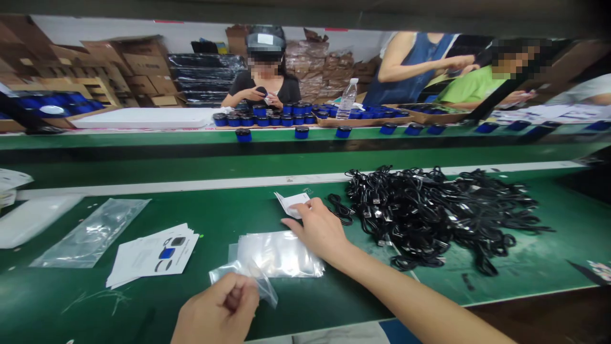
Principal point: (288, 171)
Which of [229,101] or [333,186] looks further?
[229,101]

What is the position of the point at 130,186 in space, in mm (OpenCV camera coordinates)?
(-411, 52, 388)

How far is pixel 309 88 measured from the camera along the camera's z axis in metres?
2.77

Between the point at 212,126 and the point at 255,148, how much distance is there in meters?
0.25

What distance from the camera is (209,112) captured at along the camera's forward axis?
0.76 meters

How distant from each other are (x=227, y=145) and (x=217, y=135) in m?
0.07

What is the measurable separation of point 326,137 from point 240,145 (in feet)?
1.31

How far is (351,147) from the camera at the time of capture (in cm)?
107.4

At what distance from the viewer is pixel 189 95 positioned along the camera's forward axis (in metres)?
2.29

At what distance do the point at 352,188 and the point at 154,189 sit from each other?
0.49m

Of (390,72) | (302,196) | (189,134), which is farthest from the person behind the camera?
(390,72)

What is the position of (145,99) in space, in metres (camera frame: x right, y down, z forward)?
(-2.681, -1.798, 2.786)

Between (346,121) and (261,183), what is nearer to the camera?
(261,183)

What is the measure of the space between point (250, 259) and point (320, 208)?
6.15 inches

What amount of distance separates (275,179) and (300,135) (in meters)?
0.35

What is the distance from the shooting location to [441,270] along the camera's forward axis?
0.24 m

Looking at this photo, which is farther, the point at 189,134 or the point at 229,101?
the point at 229,101

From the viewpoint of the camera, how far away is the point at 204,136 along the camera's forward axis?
666 mm

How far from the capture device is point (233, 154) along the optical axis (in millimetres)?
775

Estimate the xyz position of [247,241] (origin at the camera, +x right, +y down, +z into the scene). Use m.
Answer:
(-0.073, 0.164, 0.265)

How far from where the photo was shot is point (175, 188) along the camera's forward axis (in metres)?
0.38

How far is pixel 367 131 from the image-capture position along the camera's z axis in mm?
740

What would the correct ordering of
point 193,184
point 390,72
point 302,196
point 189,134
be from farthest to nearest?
point 390,72
point 189,134
point 193,184
point 302,196
